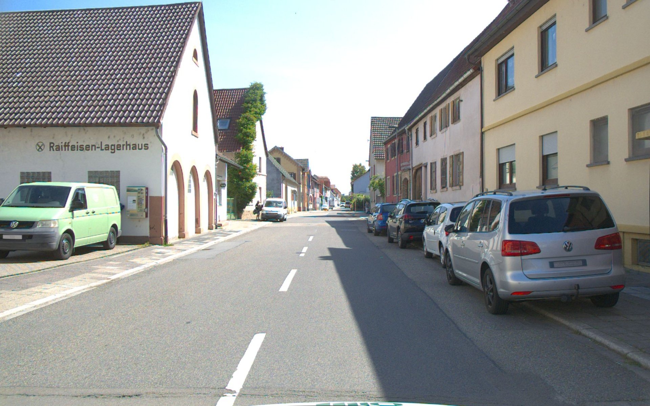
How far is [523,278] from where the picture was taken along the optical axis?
275 inches

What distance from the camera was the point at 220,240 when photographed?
22327 mm

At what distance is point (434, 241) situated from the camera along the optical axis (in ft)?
45.8

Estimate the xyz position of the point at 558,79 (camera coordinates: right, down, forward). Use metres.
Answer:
(5.99, -3.02, 14.38)

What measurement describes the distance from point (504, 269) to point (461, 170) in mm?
16744

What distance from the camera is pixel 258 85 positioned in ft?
159

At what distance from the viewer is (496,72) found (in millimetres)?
19101

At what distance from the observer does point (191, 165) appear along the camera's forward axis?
23.7 meters

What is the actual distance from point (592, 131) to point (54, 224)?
13.1 metres

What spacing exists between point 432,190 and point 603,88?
17009mm

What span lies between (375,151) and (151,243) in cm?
4199

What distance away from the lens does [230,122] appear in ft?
152

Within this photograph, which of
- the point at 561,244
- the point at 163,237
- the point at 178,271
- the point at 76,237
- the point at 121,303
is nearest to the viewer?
the point at 561,244

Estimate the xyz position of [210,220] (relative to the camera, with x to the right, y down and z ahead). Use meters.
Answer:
(-6.43, 1.05, 29.34)

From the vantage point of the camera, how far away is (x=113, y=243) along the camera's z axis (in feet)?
56.5

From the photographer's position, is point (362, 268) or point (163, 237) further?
point (163, 237)

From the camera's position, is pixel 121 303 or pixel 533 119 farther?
pixel 533 119

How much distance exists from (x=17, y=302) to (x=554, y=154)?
13520 millimetres

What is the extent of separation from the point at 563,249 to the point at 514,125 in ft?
37.0

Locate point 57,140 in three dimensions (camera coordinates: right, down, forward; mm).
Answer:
(-9604, -1981, 19233)

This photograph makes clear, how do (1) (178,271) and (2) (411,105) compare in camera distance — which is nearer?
(1) (178,271)

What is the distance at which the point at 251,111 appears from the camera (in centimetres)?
4637

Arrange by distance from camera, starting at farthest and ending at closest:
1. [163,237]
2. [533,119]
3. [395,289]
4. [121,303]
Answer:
[163,237], [533,119], [395,289], [121,303]
